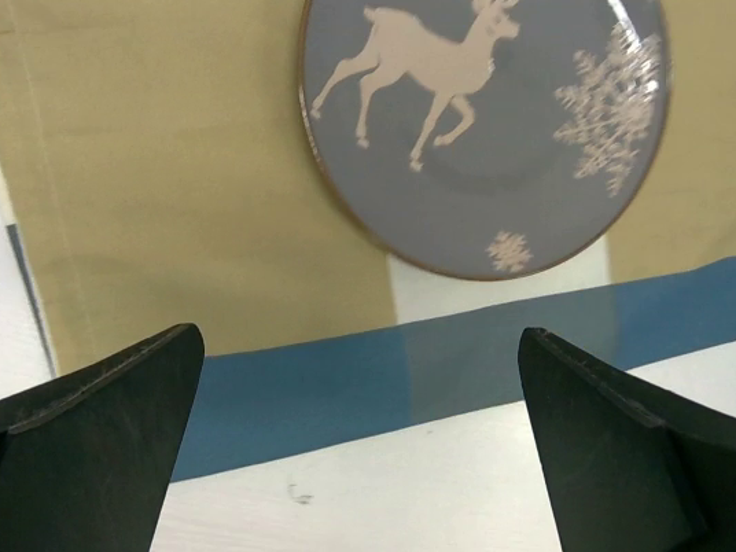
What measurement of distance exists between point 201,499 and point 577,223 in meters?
0.269

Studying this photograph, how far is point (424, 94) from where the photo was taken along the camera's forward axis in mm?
286

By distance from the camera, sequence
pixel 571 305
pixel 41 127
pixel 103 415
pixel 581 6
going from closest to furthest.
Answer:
pixel 103 415
pixel 41 127
pixel 581 6
pixel 571 305

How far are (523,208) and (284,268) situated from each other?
0.457ft

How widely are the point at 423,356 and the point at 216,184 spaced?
5.88 inches

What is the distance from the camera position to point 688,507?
68 millimetres

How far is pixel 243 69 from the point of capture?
0.269 metres

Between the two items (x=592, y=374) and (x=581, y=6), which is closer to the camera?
(x=592, y=374)

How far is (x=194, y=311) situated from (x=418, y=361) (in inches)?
5.05

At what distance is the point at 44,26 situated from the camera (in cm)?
24.8

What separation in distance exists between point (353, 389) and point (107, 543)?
0.701ft

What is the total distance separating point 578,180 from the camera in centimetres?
30.9

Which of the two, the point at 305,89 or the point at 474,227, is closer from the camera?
the point at 305,89

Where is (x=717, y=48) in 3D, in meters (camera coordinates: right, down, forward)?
(0.216, -0.140, 0.322)

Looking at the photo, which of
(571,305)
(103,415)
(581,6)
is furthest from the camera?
(571,305)

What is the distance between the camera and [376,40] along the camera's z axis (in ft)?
0.897

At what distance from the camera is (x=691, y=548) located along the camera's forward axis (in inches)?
2.69

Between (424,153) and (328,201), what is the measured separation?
0.191 ft

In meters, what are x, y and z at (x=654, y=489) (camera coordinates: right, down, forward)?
(0.042, 0.031, 0.076)

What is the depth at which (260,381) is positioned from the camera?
297 mm

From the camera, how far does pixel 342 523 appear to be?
328 millimetres

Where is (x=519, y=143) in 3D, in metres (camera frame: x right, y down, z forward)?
(0.086, -0.075, 0.302)
